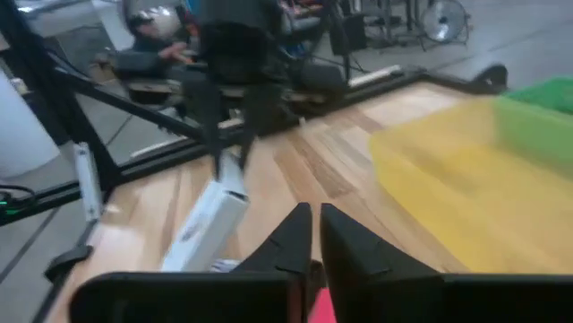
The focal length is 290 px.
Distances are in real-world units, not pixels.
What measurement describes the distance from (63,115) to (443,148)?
644 mm

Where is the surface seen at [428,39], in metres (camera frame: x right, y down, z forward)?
(1.846, -1.632, 3.791)

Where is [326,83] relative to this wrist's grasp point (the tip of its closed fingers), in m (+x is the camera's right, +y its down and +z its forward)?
(0.022, -0.087, 0.139)

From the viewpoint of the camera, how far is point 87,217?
518mm

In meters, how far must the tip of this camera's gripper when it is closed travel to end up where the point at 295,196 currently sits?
0.312

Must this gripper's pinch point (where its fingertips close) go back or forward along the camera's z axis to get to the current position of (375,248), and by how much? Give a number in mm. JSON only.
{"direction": "back", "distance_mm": 40}

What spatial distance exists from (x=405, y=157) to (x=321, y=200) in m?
0.130

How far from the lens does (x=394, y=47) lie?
3.981 metres

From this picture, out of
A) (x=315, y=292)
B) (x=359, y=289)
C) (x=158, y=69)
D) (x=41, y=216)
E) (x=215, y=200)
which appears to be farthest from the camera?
(x=41, y=216)

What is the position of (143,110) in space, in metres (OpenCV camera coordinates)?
(-0.278, -0.103, 0.557)

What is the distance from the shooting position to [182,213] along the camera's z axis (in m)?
0.451

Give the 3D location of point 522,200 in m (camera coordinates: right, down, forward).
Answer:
(0.251, 0.039, 0.308)

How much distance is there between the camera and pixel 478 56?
2983mm

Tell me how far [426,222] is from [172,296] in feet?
1.081

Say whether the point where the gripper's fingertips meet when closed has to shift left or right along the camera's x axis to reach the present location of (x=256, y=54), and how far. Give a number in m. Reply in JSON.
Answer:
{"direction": "left", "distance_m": 0.037}

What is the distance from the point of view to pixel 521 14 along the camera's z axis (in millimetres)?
3731

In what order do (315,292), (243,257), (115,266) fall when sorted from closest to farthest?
(315,292), (243,257), (115,266)

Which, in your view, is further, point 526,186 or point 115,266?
point 115,266

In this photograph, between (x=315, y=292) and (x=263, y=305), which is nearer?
(x=263, y=305)

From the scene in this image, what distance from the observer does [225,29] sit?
0.216 meters

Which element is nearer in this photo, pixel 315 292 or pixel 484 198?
pixel 315 292

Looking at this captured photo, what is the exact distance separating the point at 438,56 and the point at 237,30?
370.4cm

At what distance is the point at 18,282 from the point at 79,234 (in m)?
0.092

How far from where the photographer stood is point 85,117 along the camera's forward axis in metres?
0.544

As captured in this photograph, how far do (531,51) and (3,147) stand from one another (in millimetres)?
5533

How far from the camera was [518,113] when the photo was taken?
353mm

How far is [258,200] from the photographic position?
43.4cm
